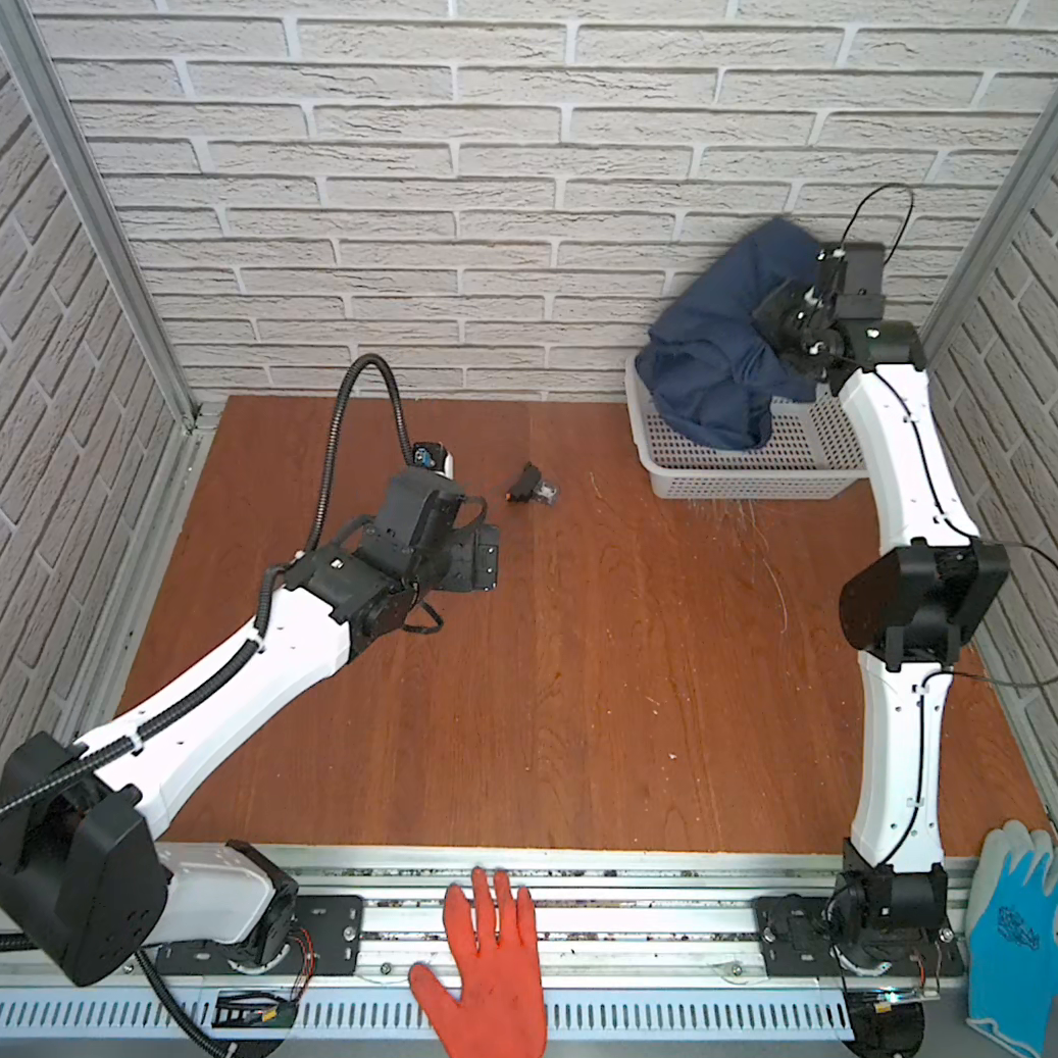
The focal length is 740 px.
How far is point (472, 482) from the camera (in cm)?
115.2
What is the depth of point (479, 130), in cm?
92.4
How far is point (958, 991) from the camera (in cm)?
73.4
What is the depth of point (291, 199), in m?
1.00
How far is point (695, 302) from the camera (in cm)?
108.0
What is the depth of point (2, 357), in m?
0.81
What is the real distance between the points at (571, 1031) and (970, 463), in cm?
90.6
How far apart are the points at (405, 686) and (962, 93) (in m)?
0.99
